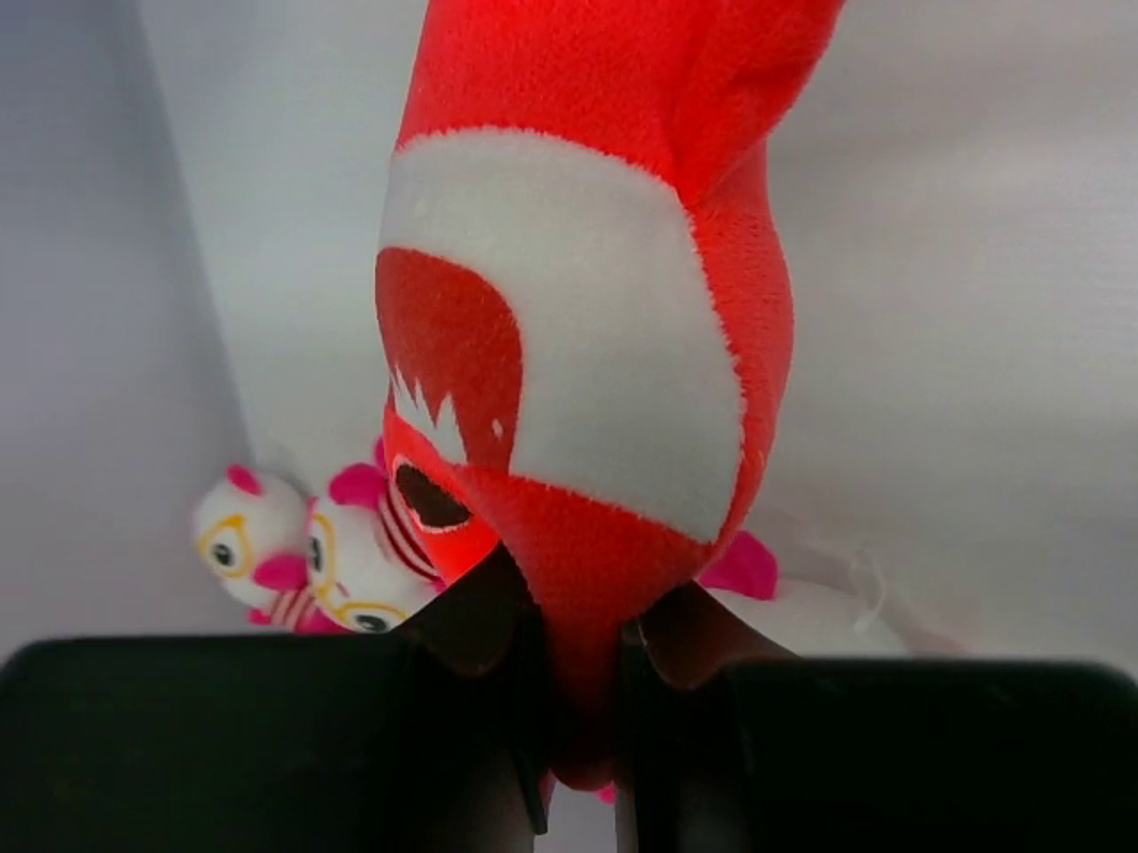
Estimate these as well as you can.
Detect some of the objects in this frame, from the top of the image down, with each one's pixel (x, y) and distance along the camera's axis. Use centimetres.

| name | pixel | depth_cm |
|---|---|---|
| white pink plush toy | [249, 530] | 54.8 |
| white pink plush toy | [367, 569] | 44.4 |

